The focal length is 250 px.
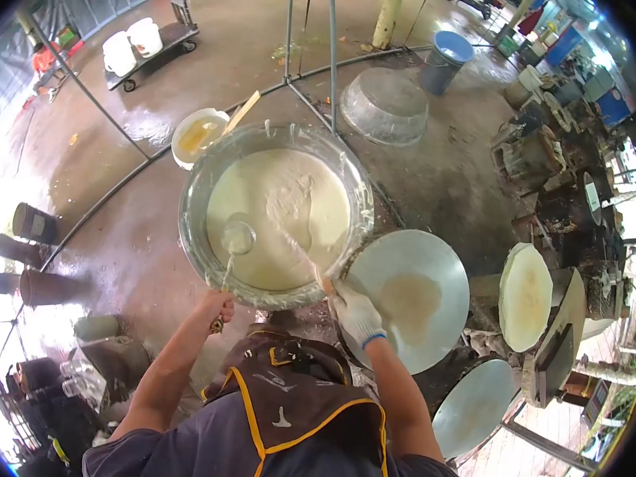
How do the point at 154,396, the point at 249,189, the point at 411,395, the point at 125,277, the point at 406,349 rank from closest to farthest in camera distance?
the point at 154,396 → the point at 411,395 → the point at 406,349 → the point at 249,189 → the point at 125,277

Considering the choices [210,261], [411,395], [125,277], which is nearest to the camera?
[411,395]

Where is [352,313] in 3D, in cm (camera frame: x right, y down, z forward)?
(6.7, 14.6, 45.8)

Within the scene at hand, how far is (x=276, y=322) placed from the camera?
3.962ft

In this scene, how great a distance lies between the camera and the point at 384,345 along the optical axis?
42.0 centimetres

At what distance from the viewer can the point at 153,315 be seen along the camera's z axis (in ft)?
4.12

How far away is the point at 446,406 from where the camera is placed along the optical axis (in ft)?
1.78

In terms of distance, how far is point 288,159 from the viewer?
0.80 m

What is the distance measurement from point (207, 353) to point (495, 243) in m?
2.27

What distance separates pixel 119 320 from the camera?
118.9 cm

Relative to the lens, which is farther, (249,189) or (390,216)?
(390,216)

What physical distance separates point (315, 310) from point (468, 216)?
1.32 metres

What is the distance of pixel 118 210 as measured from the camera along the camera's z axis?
1.33 meters

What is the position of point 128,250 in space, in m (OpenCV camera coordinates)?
(-1.283, 0.076, 1.289)

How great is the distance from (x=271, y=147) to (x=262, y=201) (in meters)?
0.20

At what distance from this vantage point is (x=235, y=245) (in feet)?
2.13

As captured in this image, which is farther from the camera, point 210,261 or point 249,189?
point 249,189

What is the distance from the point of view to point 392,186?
5.291ft

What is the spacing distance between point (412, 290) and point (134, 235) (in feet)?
5.45

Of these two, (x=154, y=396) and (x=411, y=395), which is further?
(x=411, y=395)

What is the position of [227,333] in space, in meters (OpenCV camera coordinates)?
(-0.503, 0.535, 1.230)

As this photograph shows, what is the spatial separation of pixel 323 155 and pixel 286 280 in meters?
0.42

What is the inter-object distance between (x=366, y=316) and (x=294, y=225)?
1.311 ft
